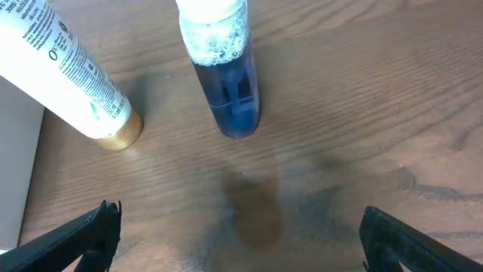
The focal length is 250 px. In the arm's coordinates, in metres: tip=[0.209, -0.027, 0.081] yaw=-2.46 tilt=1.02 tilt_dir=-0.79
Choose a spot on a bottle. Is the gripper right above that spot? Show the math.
Bottle: at (49, 66)
Going straight down, the gripper lands at: (260, 256)
Error right in the picture ≈ -0.120 m
Error up in the picture ≈ 0.098 m
Picture right, in the arm's axes = (cos(yaw), sin(yaw)) = (cos(-2.46), sin(-2.46)) = (-0.777, -0.630)
Picture up, in the arm's axes = (-sin(yaw), cos(yaw)) = (0.630, -0.777)
Move = error right × picture right + error up × picture up = -0.120 × (-0.777, -0.630) + 0.098 × (0.630, -0.777) = (0.155, -0.001) m
Target = tip + move = (0.209, -0.027) + (0.155, -0.001) = (0.364, -0.028) m
Distance to move = √(0.155² + (-0.001)²) = 0.155 m
Lined up (within 0.02 m)? 0.155 ≥ 0.02, so no
